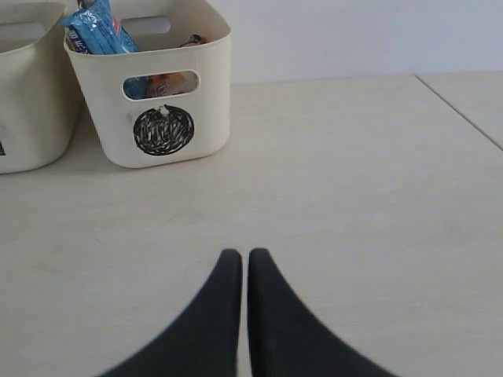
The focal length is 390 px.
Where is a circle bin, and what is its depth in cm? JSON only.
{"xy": [154, 131], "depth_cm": 43.5}
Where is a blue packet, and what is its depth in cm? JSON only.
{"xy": [97, 33], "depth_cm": 42.0}
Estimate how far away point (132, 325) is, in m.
0.301
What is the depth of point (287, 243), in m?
0.367
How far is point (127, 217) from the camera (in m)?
0.401
